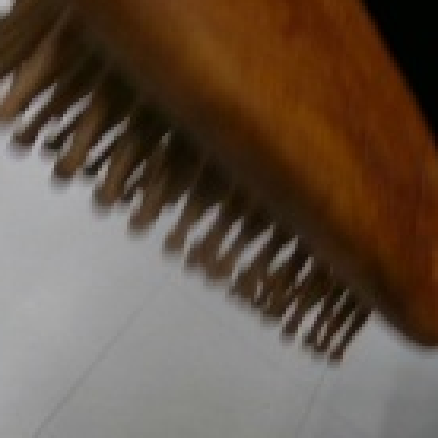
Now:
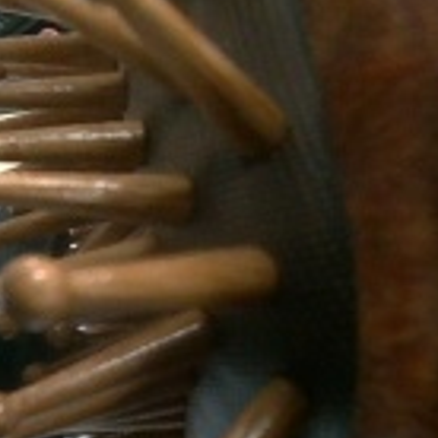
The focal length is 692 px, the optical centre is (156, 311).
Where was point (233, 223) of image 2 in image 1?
moved
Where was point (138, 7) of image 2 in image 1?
moved
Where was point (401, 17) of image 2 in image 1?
moved
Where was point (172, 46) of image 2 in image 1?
moved
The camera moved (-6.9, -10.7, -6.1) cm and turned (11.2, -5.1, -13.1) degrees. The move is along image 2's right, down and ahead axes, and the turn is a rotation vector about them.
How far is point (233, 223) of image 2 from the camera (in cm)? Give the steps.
Match in image 1: it moved, so can't triangulate
Depth ≈ 7.3 cm
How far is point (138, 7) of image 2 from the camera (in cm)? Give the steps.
Match in image 1: it moved, so can't triangulate
Depth ≈ 6.5 cm
